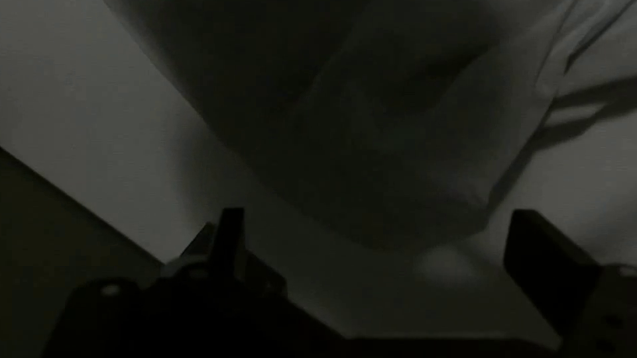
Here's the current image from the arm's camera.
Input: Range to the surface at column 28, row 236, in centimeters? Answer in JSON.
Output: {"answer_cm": 55.5}
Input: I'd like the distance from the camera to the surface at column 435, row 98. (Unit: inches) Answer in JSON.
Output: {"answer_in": 12.8}
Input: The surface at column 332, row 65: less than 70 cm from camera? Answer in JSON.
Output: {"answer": true}
